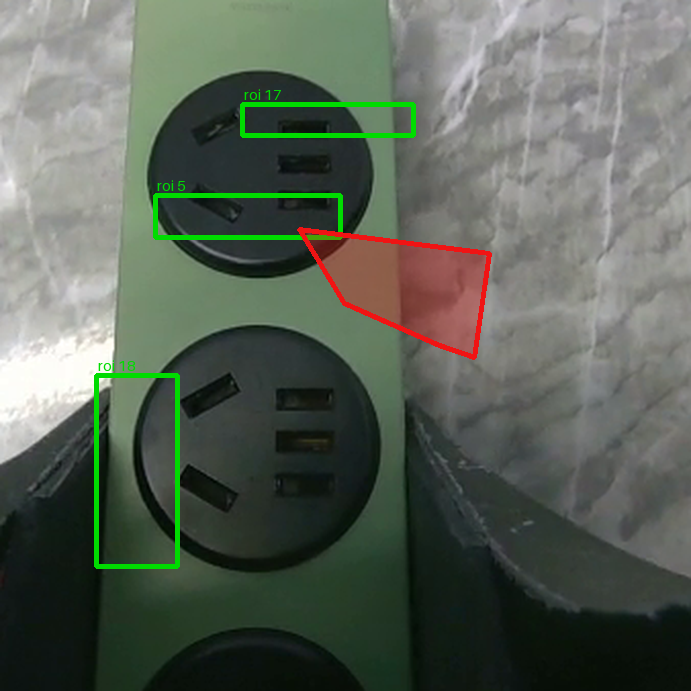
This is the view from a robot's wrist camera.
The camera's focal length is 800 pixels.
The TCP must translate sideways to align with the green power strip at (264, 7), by 1 mm left.
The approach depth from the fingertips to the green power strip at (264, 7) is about 51 mm.
